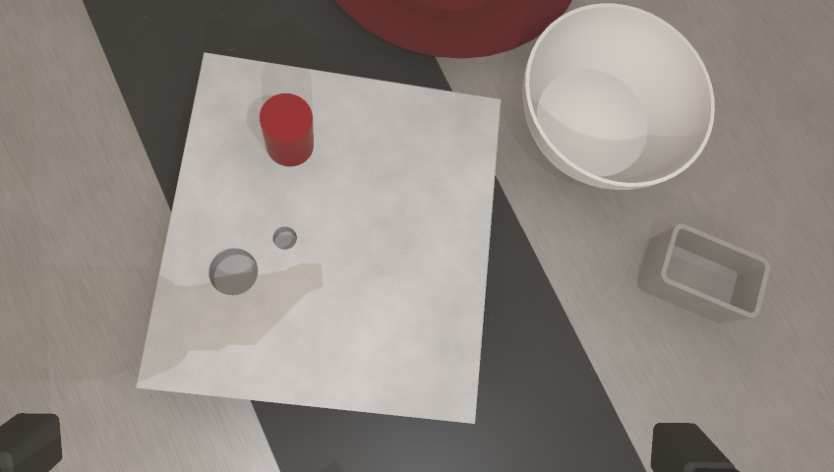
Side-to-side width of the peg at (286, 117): 29 mm
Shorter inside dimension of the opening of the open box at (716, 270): 37 mm
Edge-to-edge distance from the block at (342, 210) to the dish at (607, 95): 16 mm
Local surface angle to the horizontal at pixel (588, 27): 71°
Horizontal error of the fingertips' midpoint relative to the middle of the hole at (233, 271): 100 mm
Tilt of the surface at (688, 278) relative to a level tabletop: 0°
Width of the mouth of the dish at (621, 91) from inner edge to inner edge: 128 mm
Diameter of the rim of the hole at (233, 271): 28 mm
